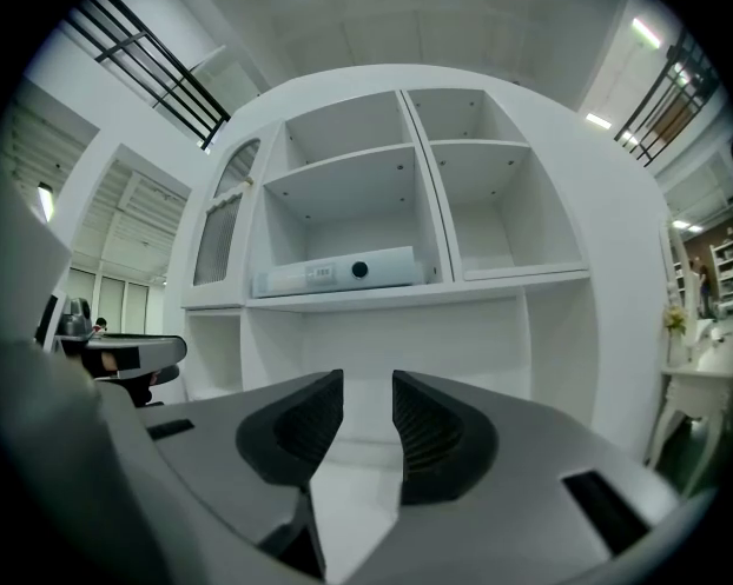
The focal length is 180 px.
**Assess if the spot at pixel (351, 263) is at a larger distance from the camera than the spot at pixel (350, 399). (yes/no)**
no

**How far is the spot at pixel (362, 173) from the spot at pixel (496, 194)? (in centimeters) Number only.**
42.0

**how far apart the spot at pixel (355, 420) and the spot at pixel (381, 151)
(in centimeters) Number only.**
73.1

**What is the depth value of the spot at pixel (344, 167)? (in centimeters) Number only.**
37.3

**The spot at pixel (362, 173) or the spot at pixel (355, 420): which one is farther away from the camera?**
spot at pixel (355, 420)

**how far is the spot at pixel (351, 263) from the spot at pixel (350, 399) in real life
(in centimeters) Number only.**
43.4

